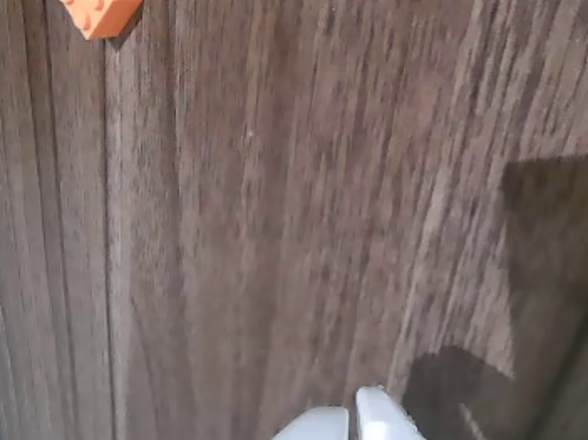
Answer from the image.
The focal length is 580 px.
- measured depth of pixel x=337, y=260: 15.0 centimetres
- range pixel x=99, y=303 to pixel x=337, y=260: 11.9 centimetres
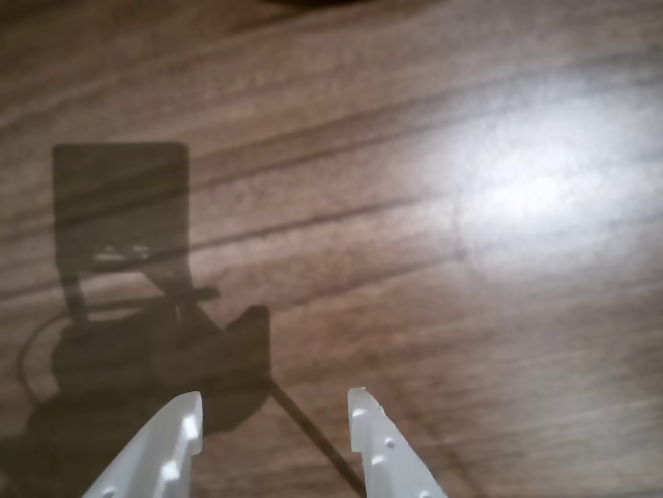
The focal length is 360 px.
- measured depth of pixel x=597, y=326: 14.5 centimetres
- range pixel x=656, y=225 to pixel x=512, y=416: 9.4 centimetres
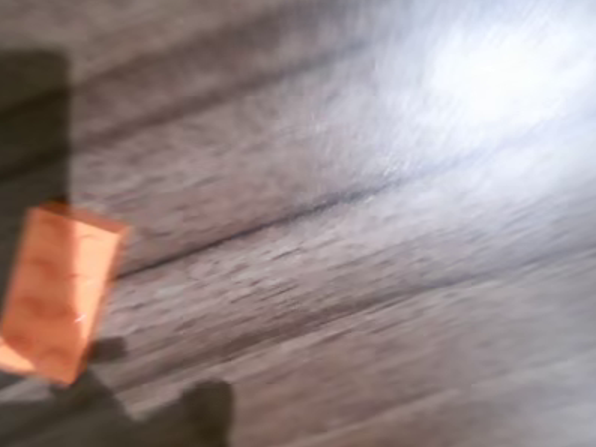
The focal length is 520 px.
- measured depth of pixel x=484, y=395: 12.0 centimetres
- range pixel x=481, y=216 to pixel x=374, y=134: 2.8 centimetres
